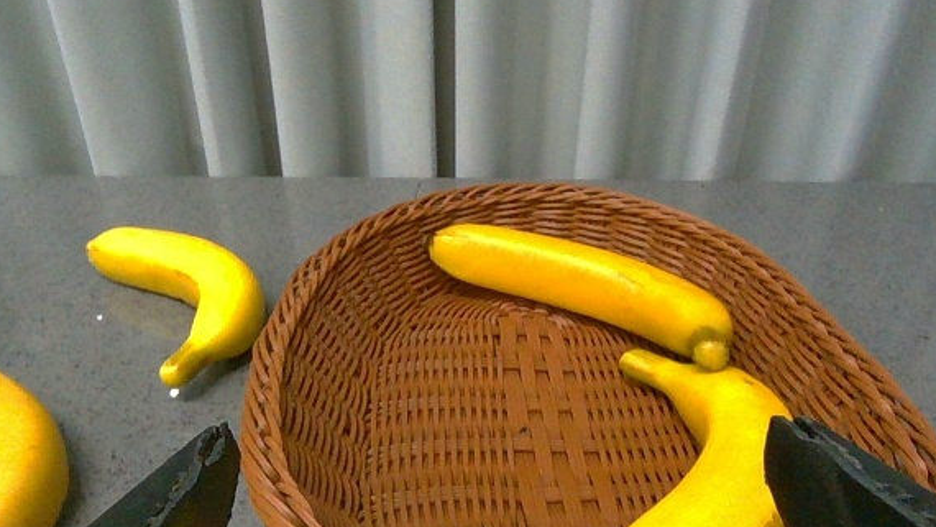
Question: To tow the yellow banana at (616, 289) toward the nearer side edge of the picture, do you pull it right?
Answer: Yes

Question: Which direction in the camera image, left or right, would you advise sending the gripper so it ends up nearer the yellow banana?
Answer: Right

